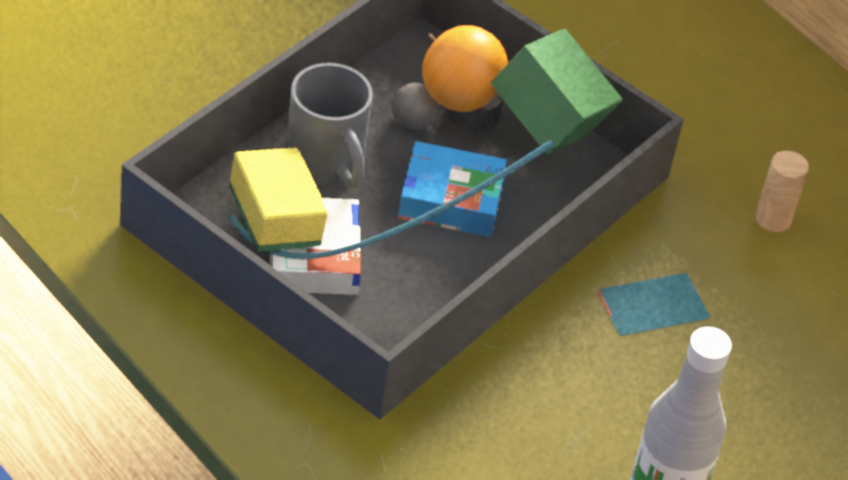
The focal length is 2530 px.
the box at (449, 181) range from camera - 7 feet
